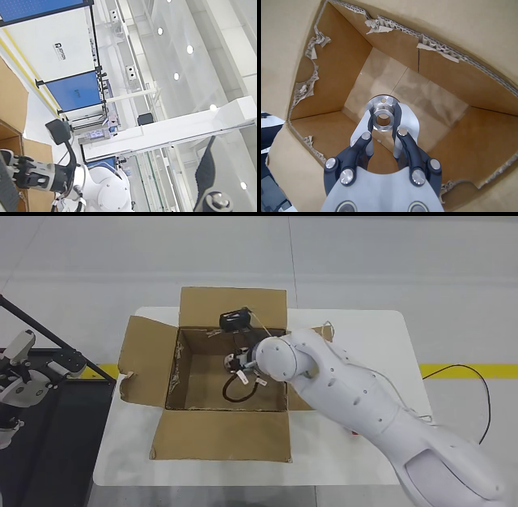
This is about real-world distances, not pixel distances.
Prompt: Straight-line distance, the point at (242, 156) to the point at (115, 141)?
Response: 369 cm.

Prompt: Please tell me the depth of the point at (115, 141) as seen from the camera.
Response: 622 cm.

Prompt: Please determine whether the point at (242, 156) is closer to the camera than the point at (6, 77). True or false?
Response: False.

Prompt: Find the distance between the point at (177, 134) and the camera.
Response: 633 cm.

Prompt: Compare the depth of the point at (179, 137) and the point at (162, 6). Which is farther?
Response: The point at (162, 6).

